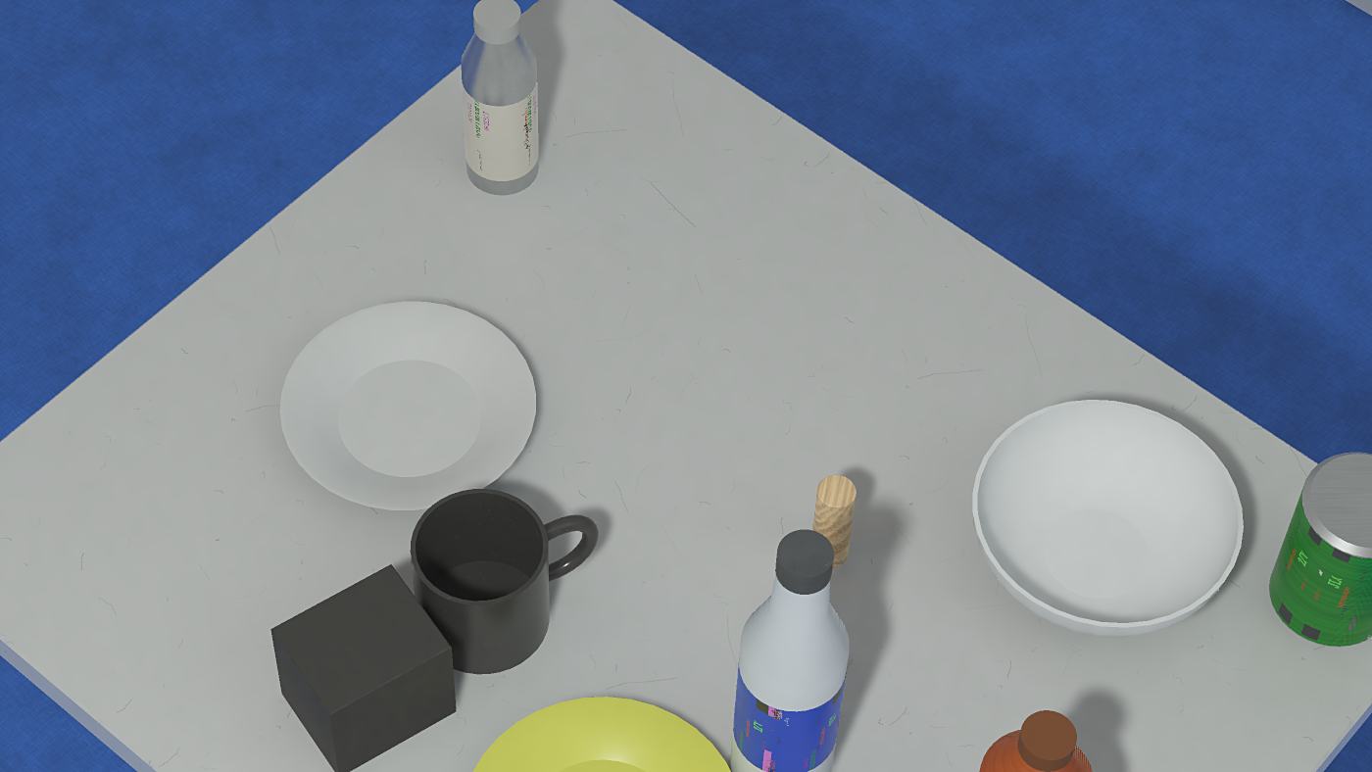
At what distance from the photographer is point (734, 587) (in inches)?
70.50

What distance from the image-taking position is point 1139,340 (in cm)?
288.2

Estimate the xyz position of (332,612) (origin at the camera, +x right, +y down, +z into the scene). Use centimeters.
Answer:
(-20.3, 13.1, 168.3)

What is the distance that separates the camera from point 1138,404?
6.165 ft

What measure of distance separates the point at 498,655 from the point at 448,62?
142.9cm

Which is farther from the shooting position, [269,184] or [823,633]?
[269,184]

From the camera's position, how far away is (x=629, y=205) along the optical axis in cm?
196.2

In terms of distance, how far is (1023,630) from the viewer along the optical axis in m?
1.779

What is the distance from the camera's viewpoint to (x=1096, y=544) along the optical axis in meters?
1.812

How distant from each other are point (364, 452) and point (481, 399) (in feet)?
0.273

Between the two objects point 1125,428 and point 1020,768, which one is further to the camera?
point 1125,428

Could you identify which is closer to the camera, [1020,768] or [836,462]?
[1020,768]

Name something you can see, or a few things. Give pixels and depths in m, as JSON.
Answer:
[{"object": "cylinder", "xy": [835, 513], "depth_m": 1.749}, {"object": "mug", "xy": [491, 564], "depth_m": 1.790}]

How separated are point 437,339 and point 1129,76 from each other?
1.388 meters

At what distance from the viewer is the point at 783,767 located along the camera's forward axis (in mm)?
1664

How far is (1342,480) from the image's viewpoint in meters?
1.716

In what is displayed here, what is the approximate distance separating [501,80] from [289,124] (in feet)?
3.860

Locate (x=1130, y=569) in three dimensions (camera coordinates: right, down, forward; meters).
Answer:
(0.274, 0.113, 1.802)
